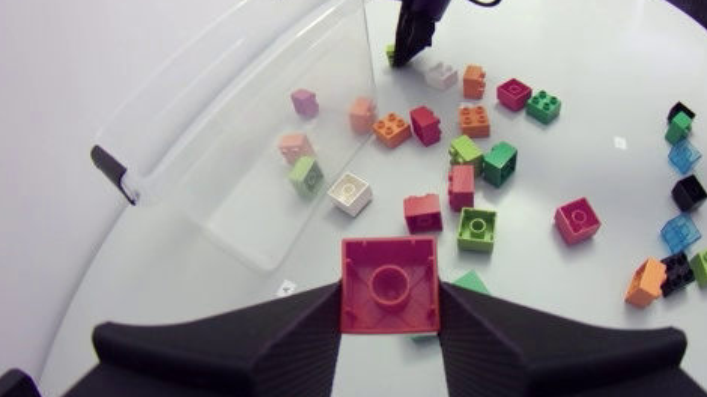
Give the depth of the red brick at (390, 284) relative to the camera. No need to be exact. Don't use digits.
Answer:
one hundred six millimetres
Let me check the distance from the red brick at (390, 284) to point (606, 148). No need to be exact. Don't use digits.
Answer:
three hundred thirty-nine millimetres
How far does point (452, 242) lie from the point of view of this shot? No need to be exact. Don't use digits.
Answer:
two hundred ninety-five millimetres
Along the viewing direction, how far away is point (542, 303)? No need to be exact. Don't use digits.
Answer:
two hundred thirty-eight millimetres
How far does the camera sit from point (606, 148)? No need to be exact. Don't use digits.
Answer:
two hundred ninety-nine millimetres
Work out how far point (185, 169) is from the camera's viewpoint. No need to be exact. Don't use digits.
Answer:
one hundred ninety-one millimetres
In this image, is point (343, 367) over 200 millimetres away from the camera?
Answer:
yes
